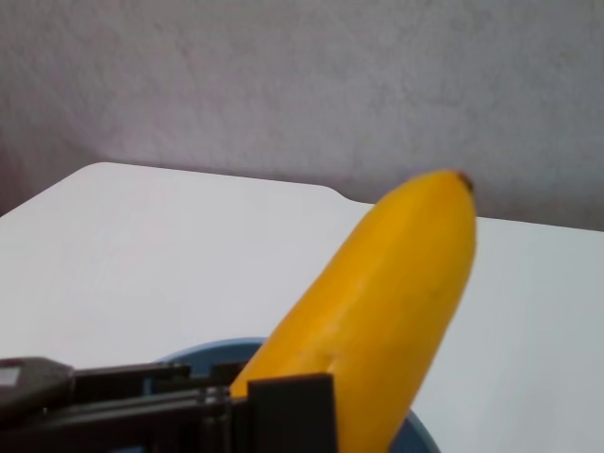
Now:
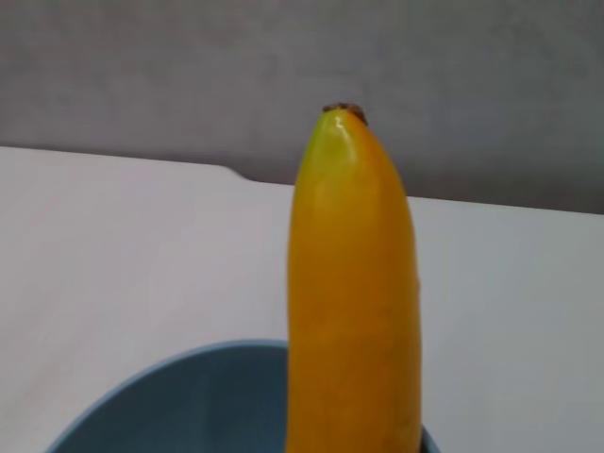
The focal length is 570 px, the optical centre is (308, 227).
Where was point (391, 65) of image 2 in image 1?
[503, 97]
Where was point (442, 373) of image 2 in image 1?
[556, 391]
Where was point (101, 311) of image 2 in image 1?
[233, 316]
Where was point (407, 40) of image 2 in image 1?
[520, 74]
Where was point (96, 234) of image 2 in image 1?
[222, 247]
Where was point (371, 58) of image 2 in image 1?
[483, 91]
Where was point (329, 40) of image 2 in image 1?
[443, 73]
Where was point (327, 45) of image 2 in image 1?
[441, 78]
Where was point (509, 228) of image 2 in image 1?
out of view
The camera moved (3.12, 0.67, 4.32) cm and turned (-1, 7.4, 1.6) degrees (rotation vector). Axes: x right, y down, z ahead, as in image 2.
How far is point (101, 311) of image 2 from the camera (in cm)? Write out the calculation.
Match in image 1: (233, 316)
Lens distortion: small
Without the rotation = (233, 316) rotated by (1, -7.4, -1.6) degrees = (159, 311)
Parallax in x = 159 − 101 = 58 px
Pixels from centre = 159 − 308 = -149 px
Depth = (focal length × move right − pixels from centre × move ahead) / parallax = (570 × 3.12 − (-149) × 4.32) / 58 = (1778.4 − (-643.68)) / 58 = 2422.08 / 58 = 41.8 cm
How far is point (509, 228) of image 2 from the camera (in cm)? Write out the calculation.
Match in image 1: out of view, so can't triangulate
Depth by eye ≈ 43.9 cm
